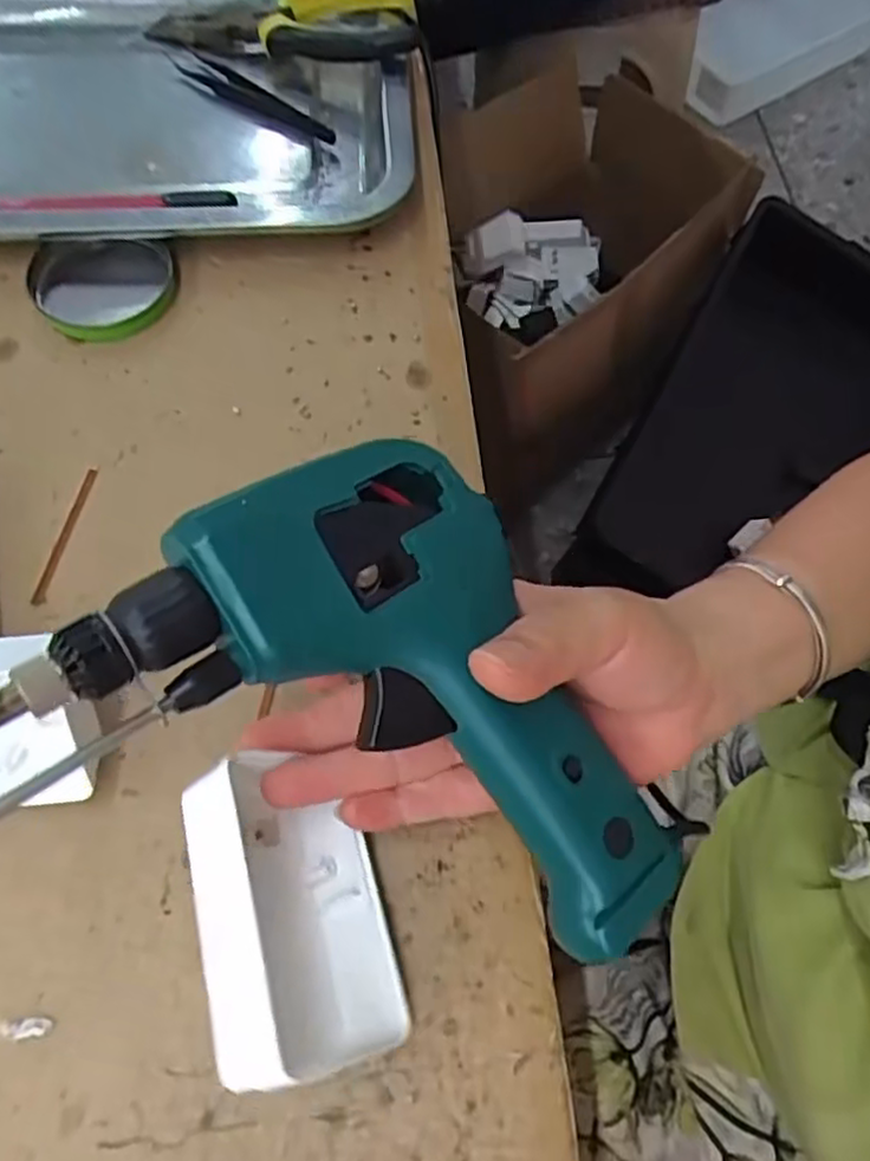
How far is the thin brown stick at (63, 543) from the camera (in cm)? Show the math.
Edges: (93, 468), (34, 607)
Physical span across the line of sight ≈ 6.2 cm
Span in pixels = √((93 − 34)² + (607 − 468)²) = 151 px
Focal length ≈ 780 px
Depth = focal length × physical span / span in pixels = 780 × 6.2 / 151 = 32.0 cm
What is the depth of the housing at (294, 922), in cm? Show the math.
Edges: (269, 753), (317, 1082)
Physical span across the line of sight ≈ 10.3 cm
Span in pixels = √((317 − 269)² + (1082 − 753)²) = 332 px
Depth = focal length × physical span / span in pixels = 780 × 10.3 / 332 = 24.2 cm
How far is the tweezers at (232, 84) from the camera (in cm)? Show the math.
Edges: (151, 37), (327, 145)
Physical span across the line of sight ≈ 11.3 cm
Span in pixels = √((327 − 151)² + (145 − 37)²) = 206 px
Depth = focal length × physical span / span in pixels = 780 × 11.3 / 206 = 42.8 cm
